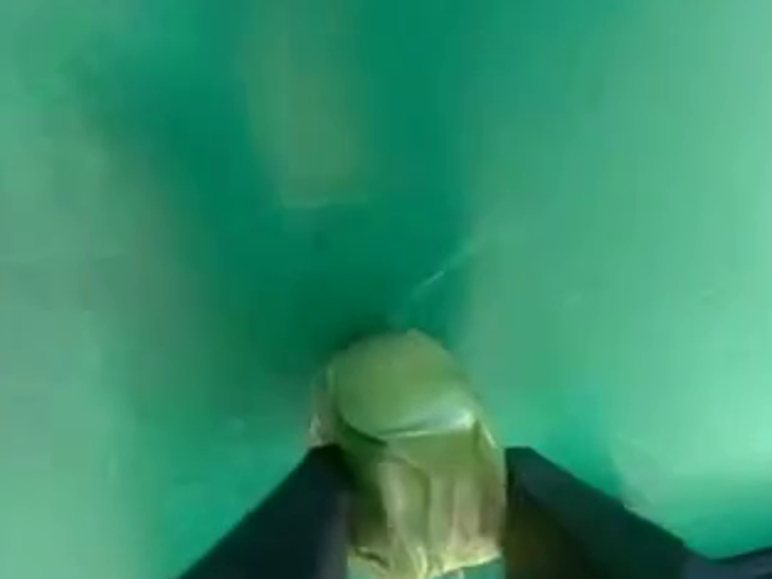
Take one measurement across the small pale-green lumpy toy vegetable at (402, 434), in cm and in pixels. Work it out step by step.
Physical size ≈ 3.5 cm
Opposite edges: (365, 338), (456, 573)
Size in pixels = √((456 − 365)² + (573 − 338)²) = 252 px
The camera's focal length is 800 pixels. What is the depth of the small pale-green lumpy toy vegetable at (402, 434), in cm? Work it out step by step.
Depth = focal length × physical size / size in pixels = 800 × 3.5 / 252 = 11.1 cm
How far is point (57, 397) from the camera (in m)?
0.117
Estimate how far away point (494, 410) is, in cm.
13.7
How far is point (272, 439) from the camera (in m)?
0.132
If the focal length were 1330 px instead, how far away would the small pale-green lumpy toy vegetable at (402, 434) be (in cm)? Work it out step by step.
Depth = focal length × physical size / size in pixels = 1330 × 3.5 / 252 = 18.5 cm
